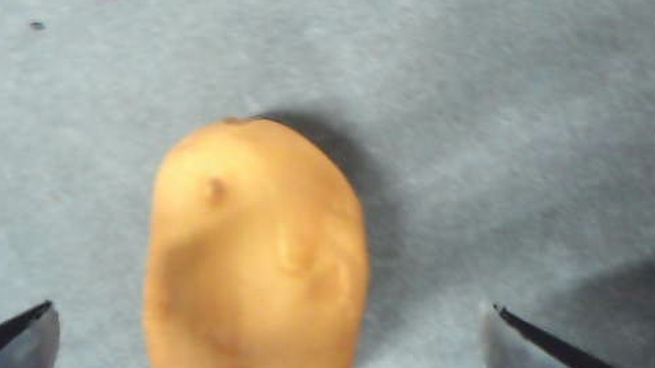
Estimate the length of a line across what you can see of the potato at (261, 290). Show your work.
Real size ≈ 5.9 cm
Endpoints: (145, 279), (364, 300)
Size in pixels = √((364 − 145)² + (300 − 279)²) = 220 px
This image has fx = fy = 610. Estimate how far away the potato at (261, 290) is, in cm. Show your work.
Depth = focal length × real size / size in pixels = 610 × 5.9 / 220 = 16.4 cm
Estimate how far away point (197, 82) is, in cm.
19.5
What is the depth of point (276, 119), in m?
0.20
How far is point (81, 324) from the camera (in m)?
0.21
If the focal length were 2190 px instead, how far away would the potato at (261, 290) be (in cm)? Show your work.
Depth = focal length × real size / size in pixels = 2190 × 5.9 / 220 = 58.7 cm
